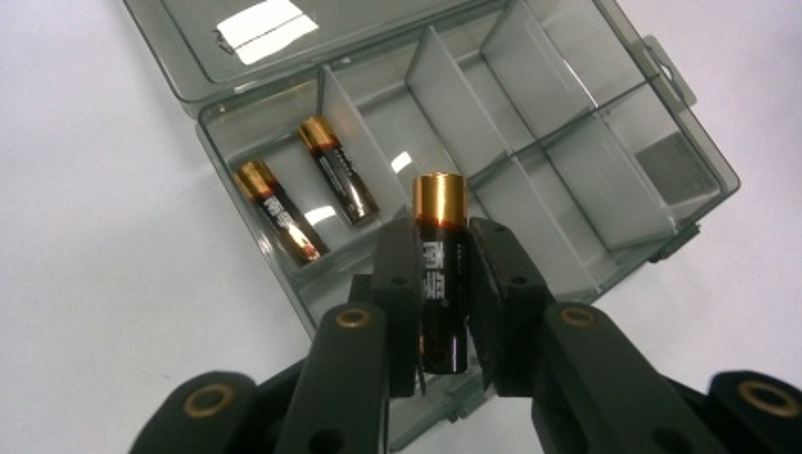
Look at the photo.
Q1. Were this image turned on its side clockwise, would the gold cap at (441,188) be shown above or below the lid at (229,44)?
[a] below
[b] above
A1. a

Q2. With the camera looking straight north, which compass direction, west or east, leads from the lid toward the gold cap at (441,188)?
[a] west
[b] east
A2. b

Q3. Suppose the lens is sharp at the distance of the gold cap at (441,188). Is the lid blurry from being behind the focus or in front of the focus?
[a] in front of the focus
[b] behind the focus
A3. b

